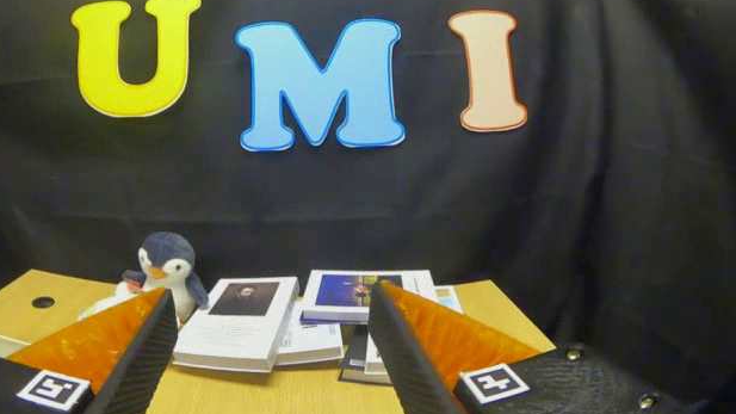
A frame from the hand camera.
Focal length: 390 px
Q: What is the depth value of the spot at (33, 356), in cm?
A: 7.3 centimetres
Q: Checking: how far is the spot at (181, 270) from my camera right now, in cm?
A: 63.2 centimetres
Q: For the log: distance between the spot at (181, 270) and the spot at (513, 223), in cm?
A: 74.2 centimetres
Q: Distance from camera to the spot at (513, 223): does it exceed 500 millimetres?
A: yes
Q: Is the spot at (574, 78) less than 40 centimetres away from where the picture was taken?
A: no
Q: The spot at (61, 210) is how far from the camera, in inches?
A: 30.5 inches
